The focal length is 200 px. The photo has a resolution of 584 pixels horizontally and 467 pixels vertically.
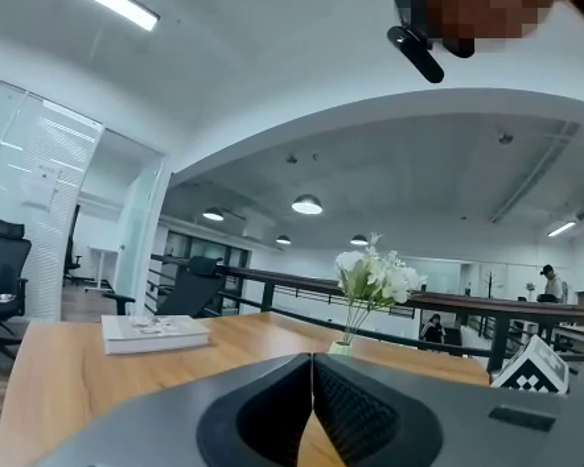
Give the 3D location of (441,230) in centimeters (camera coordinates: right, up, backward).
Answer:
(477.3, 23.3, -542.2)

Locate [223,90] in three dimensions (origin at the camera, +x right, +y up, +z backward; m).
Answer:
(-1.050, 2.191, -2.721)

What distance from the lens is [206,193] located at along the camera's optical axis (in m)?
6.05

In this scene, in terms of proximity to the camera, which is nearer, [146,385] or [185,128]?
[146,385]

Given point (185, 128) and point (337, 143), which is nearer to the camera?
point (185, 128)

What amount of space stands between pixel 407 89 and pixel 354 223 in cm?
620.5

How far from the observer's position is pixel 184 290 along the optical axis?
4.753 ft

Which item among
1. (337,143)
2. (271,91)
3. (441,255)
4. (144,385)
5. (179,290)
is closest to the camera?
(144,385)

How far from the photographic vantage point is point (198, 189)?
5903 mm

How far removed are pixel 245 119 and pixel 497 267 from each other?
25.364 feet

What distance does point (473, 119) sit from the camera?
215.3cm

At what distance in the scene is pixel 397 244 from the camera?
6210 millimetres

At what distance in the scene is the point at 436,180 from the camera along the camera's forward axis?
12.642 feet

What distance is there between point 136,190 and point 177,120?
4.416ft

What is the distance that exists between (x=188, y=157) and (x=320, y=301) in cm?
668.1

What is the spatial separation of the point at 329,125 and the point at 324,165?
9.707 feet

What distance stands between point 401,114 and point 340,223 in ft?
20.28

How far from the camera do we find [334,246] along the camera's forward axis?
24.449 ft

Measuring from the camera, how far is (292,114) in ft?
5.06

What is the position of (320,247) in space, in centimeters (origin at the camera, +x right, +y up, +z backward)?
(111.3, -53.7, -777.9)

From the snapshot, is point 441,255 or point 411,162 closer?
point 411,162

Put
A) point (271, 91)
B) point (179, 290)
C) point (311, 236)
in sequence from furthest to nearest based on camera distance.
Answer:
point (311, 236), point (271, 91), point (179, 290)

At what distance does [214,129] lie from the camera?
2.37 meters
